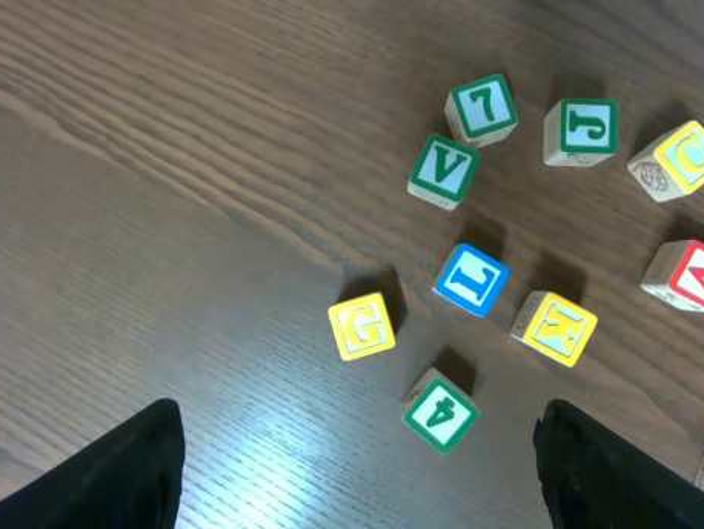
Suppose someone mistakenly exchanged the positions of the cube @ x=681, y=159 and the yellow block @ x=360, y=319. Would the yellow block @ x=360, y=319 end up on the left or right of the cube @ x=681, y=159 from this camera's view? right
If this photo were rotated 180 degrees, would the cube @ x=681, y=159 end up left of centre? yes
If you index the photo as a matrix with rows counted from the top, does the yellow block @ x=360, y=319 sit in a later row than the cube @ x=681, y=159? yes
